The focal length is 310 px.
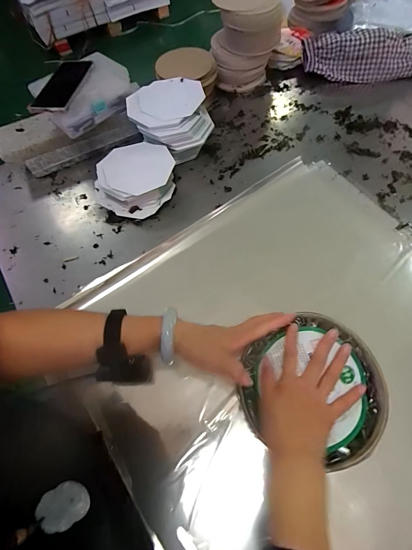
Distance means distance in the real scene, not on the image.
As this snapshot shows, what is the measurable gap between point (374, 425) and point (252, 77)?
2.664 ft

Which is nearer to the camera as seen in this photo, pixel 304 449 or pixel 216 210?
pixel 304 449

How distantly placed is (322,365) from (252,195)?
1.026 ft

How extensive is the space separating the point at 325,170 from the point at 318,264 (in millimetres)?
230

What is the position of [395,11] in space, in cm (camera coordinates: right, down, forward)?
(53.8, -74.9, 79.7)

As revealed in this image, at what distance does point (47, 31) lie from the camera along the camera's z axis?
2063 millimetres

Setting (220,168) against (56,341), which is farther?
(220,168)

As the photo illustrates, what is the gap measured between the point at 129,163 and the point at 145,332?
410 mm

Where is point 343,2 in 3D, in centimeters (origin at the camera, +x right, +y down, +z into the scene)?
(38.9, -77.2, 79.7)

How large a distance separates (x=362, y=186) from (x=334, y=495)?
0.536m

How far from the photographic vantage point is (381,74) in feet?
2.517

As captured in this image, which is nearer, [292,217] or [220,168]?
[292,217]

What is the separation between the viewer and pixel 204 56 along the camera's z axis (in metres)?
0.753

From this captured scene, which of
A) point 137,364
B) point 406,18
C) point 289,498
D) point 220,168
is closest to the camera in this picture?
point 289,498

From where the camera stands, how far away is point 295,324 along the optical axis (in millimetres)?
441

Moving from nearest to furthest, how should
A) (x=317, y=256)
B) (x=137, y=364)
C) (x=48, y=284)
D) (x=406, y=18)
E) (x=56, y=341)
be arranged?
(x=56, y=341)
(x=137, y=364)
(x=317, y=256)
(x=48, y=284)
(x=406, y=18)

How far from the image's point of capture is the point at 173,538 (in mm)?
404

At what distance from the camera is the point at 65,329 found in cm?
39.0

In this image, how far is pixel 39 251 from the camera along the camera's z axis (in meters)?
0.624

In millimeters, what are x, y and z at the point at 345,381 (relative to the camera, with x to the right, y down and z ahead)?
(188, 141, 423)

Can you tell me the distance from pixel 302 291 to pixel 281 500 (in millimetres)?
293

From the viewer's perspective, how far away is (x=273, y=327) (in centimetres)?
40.6

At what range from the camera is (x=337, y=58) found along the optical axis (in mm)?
758
